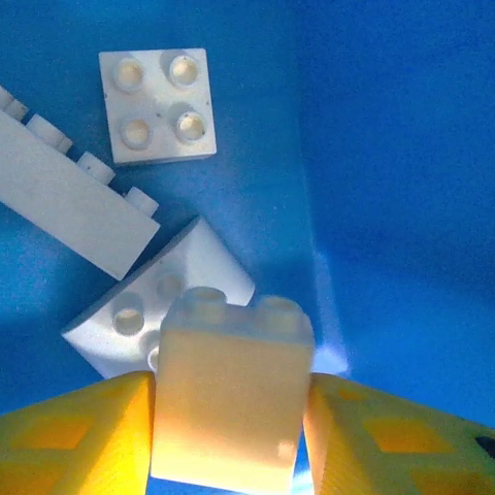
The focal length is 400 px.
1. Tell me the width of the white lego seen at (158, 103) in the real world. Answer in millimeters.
Roughly 31 mm
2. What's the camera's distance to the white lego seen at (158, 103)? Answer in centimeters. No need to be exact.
Roughly 12 cm
